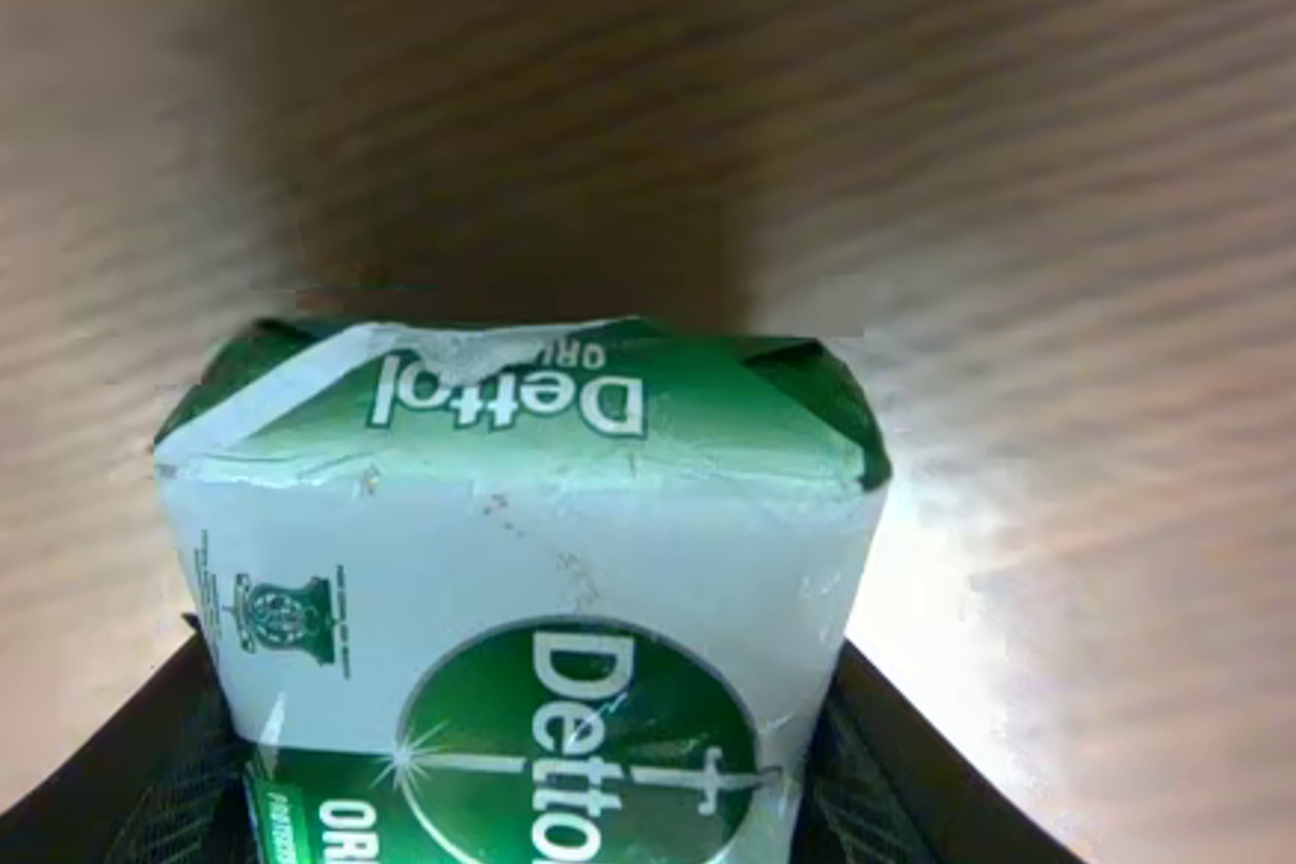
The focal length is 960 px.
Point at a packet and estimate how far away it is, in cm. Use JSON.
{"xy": [534, 587], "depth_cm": 6.8}
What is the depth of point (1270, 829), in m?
0.128
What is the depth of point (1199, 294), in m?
0.100
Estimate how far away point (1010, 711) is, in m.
0.123
